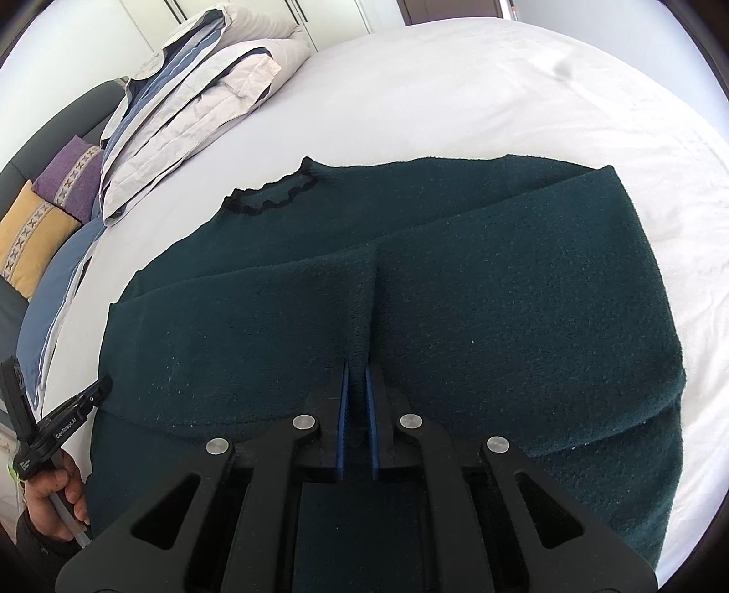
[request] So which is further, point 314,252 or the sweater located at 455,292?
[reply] point 314,252
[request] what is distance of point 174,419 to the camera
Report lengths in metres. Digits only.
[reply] 0.154
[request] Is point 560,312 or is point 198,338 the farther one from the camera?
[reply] point 198,338
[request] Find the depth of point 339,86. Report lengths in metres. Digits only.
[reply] 0.414
